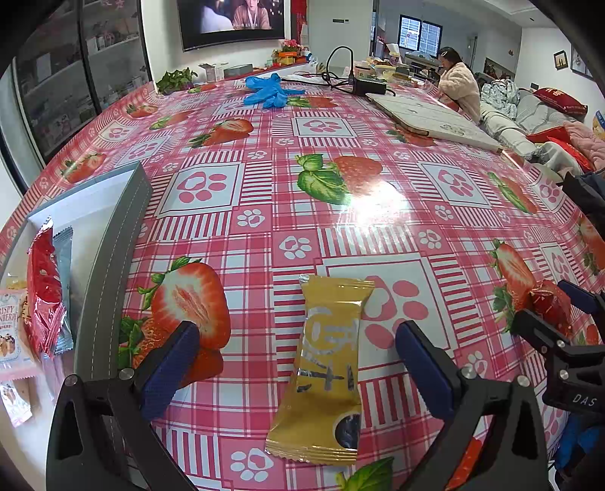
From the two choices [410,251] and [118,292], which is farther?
[410,251]

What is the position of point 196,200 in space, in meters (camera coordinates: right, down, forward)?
(-0.082, -0.047, 0.174)

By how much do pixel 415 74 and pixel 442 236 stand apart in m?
1.471

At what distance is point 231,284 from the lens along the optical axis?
0.426ft

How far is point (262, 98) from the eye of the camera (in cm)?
32.5

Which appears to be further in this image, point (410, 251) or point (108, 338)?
point (410, 251)

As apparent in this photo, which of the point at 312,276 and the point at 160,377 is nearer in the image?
the point at 160,377

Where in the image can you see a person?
(459, 89)

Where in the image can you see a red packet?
(44, 287)

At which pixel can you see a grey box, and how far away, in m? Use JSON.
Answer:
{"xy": [114, 242], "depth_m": 0.115}

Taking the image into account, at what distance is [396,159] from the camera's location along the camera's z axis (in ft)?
0.705

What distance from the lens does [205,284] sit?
12.9 centimetres

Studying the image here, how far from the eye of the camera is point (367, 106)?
0.330 metres

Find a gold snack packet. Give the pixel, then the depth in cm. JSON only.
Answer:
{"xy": [325, 363], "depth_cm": 9.1}

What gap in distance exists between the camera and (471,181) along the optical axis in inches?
7.97

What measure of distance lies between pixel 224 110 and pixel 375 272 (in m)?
0.358

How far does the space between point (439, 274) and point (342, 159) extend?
142mm

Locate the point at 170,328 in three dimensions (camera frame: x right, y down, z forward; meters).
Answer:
(-0.071, 0.039, 0.113)

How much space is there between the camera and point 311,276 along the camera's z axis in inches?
4.88

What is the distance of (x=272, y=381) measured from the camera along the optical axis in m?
0.099
